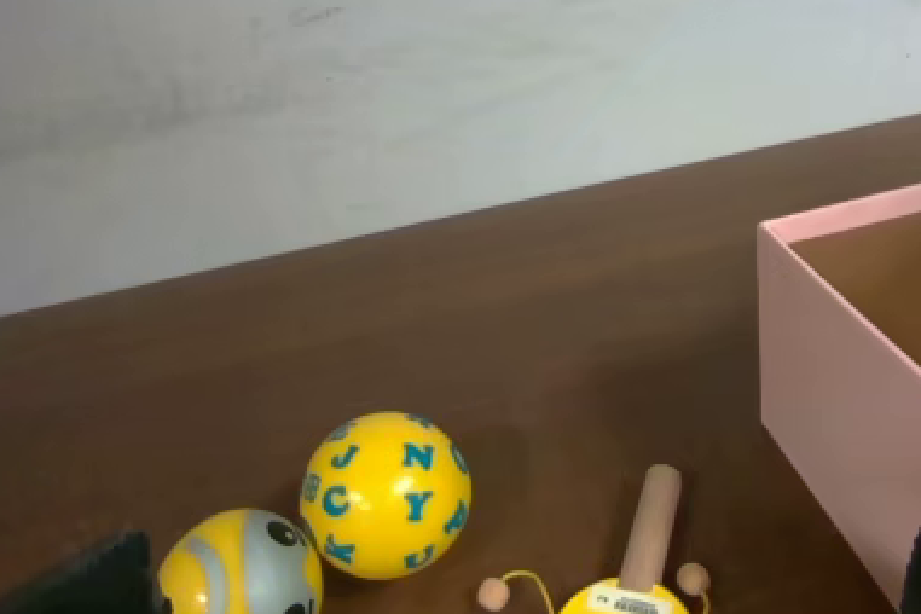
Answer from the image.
distance camera to the wooden handle @ (x=661, y=494): 31.3 centimetres
the ball @ (x=385, y=482) - width: 6.2 centimetres
the ball @ (x=385, y=482) depth estimate: 28.1 centimetres
